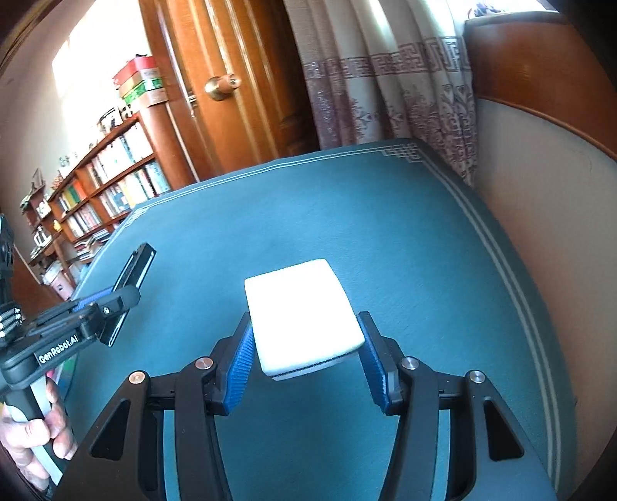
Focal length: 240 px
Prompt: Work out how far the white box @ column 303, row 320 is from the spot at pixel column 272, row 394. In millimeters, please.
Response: Around 87 millimeters, point to point.

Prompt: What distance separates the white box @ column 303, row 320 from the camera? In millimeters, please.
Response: I'd say 103 millimeters.

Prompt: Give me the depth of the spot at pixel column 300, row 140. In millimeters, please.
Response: The spot at pixel column 300, row 140 sits about 808 millimeters away.

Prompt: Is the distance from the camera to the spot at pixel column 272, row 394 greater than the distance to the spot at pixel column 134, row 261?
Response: no

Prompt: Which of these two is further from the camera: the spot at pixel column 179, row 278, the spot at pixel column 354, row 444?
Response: The spot at pixel column 179, row 278 is the farther one.

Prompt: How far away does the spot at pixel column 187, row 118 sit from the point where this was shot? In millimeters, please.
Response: The camera is 1034 millimeters from the spot at pixel column 187, row 118.

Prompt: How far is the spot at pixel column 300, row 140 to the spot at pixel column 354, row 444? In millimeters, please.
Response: Best guess: 890 millimeters.

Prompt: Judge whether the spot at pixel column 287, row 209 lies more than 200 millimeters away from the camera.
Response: yes

